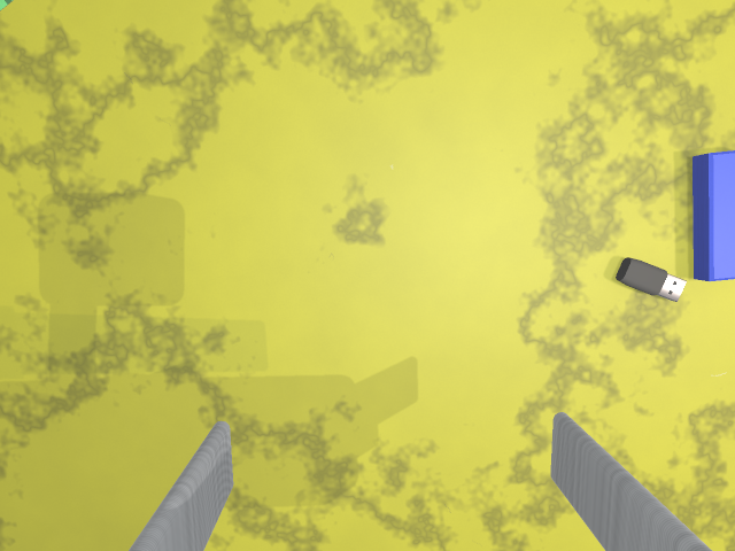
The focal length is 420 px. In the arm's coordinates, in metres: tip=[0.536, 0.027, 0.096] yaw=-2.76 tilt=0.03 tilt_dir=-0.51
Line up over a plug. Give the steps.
Plug: at (650, 279)
Spot straight below the gripper: (381, 354)
Error right in the image ≈ 0.140 m
Error up in the image ≈ 0.040 m
Image right, in the arm's axes = (cos(yaw), sin(yaw)) = (cos(-2.76), sin(-2.76)) = (-0.928, -0.372)
Image up, in the arm's axes = (-sin(yaw), cos(yaw)) = (0.372, -0.928)
Move = error right × image right + error up × image up = 0.140 × (-0.928, -0.372) + 0.040 × (0.372, -0.928) = (-0.115, -0.089) m
Target = tip + move = (0.536, 0.027) + (-0.115, -0.089) = (0.421, -0.062) m
Distance to move = √((-0.115)² + (-0.089)²) = 0.145 m
Already lined up (within 0.02 m)? 0.145 ≥ 0.02, so no
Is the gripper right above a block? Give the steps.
Block: at (713, 216)
Spot straight below the gripper: (381, 354)
Error right in the image ≈ 0.167 m
Error up in the image ≈ 0.072 m
Image right, in the arm's axes = (cos(yaw), sin(yaw)) = (cos(-2.76), sin(-2.76)) = (-0.928, -0.372)
Image up, in the arm's axes = (-sin(yaw), cos(yaw)) = (0.372, -0.928)
Move = error right × image right + error up × image up = 0.167 × (-0.928, -0.372) + 0.072 × (0.372, -0.928) = (-0.128, -0.129) m
Target = tip + move = (0.536, 0.027) + (-0.128, -0.129) = (0.408, -0.102) m
Distance to move = √((-0.128)² + (-0.129)²) = 0.182 m
Lined up (within 0.02 m)? 0.182 ≥ 0.02, so no
